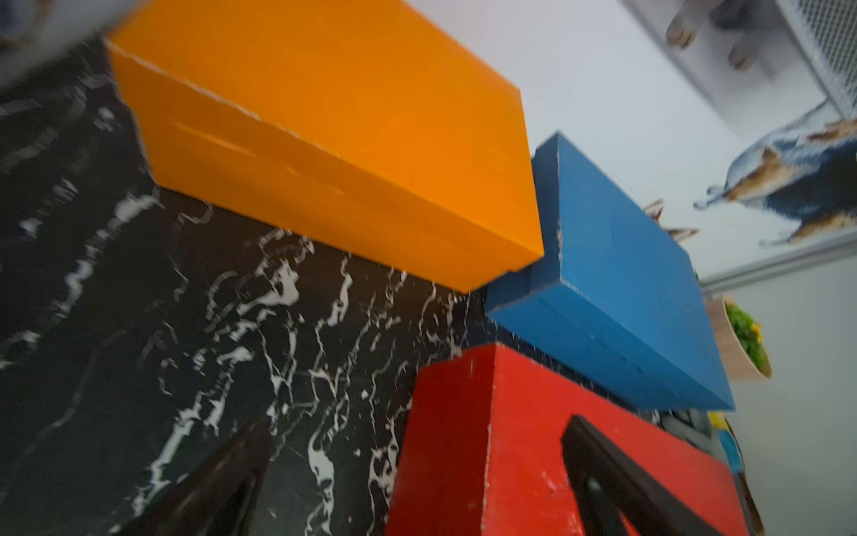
| remaining fingertip advance to the blue box at x=605, y=304 | 20 cm |
| the red shoebox at x=483, y=477 lateral side relative to the gripper | right |
| end effector to the red shoebox at x=483, y=477 axial | 4 cm |
| L/R of the blue box at x=605, y=304 w.r.t. gripper | right |
| pre-approach gripper alignment for the orange box at x=319, y=114 | 7 cm left and 8 cm up |
